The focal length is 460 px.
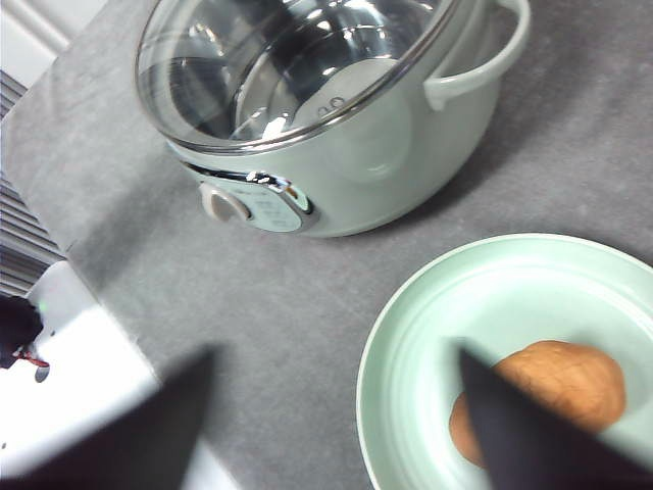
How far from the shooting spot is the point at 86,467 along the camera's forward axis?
70 millimetres

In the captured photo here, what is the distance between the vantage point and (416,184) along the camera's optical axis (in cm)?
30.5

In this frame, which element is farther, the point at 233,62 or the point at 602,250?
the point at 233,62

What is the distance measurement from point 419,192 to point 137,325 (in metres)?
0.281

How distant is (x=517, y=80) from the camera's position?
36.7 centimetres

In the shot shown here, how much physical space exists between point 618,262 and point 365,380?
0.536ft

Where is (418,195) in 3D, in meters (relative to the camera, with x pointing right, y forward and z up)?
(0.057, 0.315, 0.033)

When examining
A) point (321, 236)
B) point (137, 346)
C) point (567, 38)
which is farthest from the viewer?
point (137, 346)

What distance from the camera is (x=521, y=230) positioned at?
31.9 centimetres

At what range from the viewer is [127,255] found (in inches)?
18.10

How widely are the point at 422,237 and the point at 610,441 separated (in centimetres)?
27.2

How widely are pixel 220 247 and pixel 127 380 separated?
0.137 metres

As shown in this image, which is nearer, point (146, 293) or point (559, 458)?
point (559, 458)

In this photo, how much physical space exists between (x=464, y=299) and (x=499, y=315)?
2.3 centimetres

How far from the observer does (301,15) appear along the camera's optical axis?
400 millimetres

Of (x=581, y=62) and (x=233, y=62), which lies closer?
(x=581, y=62)

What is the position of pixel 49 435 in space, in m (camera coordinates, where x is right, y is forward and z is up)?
(-0.251, 0.406, -0.168)

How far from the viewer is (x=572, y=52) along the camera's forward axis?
1.173ft

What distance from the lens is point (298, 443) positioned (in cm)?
31.9

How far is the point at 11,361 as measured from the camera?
0.455 m

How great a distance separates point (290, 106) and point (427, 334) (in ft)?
0.778

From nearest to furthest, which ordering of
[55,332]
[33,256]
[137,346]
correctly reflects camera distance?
[137,346] → [55,332] → [33,256]

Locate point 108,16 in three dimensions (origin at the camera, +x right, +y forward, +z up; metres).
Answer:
(-0.333, 0.680, 0.333)
